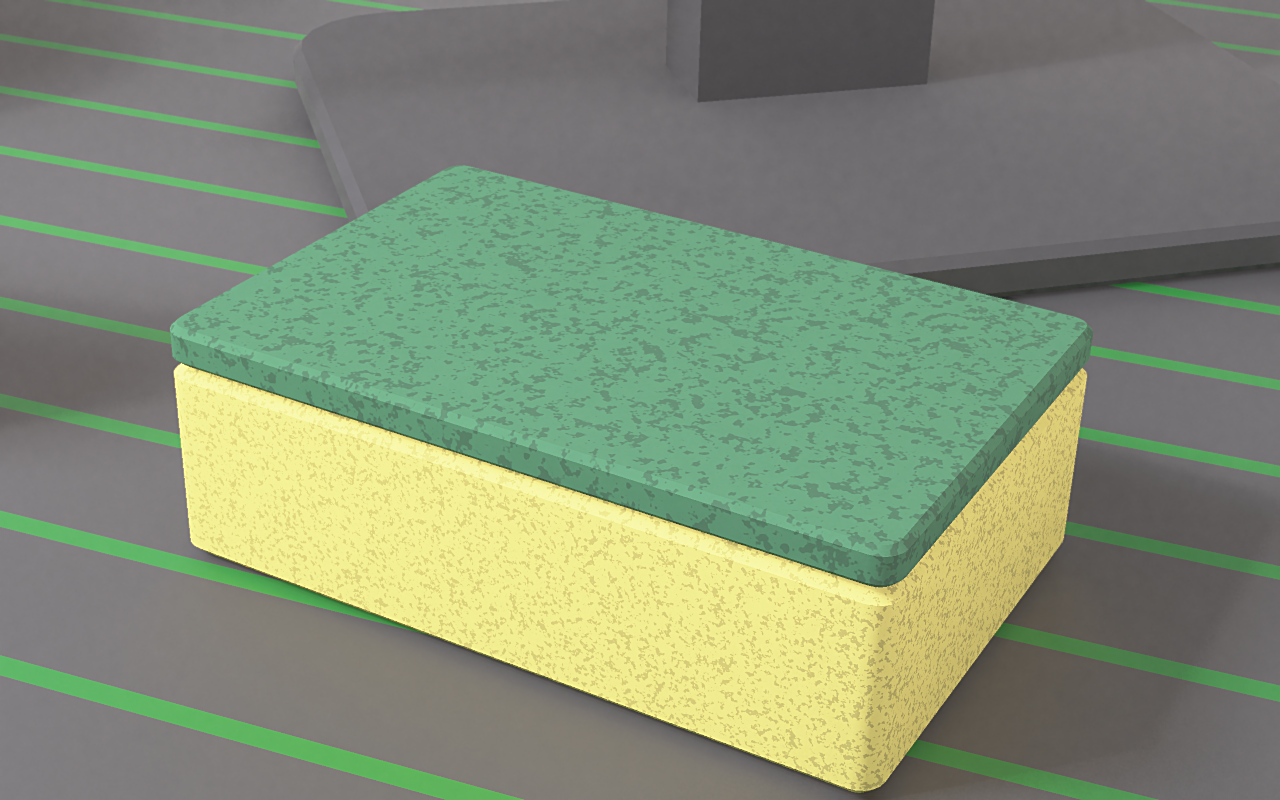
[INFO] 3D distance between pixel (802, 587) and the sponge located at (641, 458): 2.7 centimetres
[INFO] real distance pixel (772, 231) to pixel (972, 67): 11.0 centimetres
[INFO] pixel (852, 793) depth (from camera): 26.0 centimetres
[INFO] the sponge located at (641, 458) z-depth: 25.7 centimetres
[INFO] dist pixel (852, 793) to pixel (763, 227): 15.6 centimetres
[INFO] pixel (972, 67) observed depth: 47.5 centimetres
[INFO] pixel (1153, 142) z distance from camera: 43.5 centimetres
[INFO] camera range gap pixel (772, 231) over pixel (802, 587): 14.2 centimetres
